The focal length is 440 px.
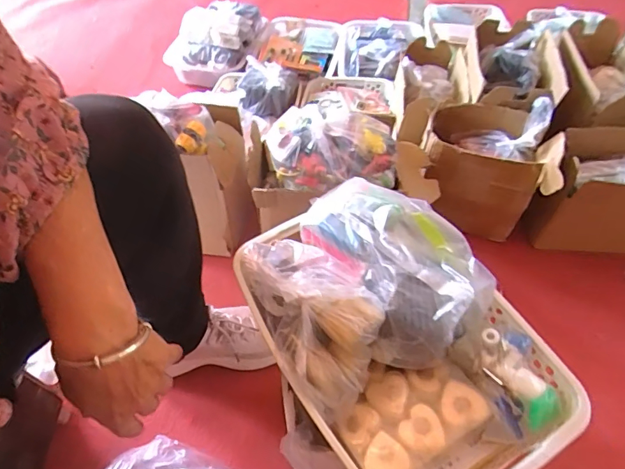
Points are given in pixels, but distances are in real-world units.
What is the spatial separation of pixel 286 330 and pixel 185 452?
0.328 meters

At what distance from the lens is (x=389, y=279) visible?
0.378 m

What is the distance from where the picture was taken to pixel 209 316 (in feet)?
2.001

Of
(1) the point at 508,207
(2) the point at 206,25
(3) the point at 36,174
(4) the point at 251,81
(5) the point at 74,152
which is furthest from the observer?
(2) the point at 206,25

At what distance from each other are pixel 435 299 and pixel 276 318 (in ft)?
0.456

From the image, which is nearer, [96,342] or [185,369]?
[96,342]

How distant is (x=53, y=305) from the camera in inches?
10.11

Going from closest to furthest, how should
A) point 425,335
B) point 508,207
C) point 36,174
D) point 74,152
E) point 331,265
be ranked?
1. point 36,174
2. point 74,152
3. point 425,335
4. point 331,265
5. point 508,207

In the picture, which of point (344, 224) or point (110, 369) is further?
point (344, 224)

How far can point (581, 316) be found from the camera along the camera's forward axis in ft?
2.507

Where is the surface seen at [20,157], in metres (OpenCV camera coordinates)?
(-0.168, -0.044, 0.242)

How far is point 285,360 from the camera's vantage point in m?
0.358

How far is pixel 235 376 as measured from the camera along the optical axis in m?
0.674

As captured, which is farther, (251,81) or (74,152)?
(251,81)

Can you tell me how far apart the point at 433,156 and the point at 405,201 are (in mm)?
381

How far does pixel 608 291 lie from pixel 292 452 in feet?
2.189

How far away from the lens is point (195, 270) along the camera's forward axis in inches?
22.76

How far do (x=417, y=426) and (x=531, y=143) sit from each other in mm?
631

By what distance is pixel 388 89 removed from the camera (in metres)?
1.058

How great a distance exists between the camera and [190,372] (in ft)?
2.211

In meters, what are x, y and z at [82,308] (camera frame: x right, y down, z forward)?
(-0.142, 0.046, 0.260)

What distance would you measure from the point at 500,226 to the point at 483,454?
0.523m

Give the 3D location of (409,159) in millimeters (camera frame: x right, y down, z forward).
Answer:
(165, -127, 772)
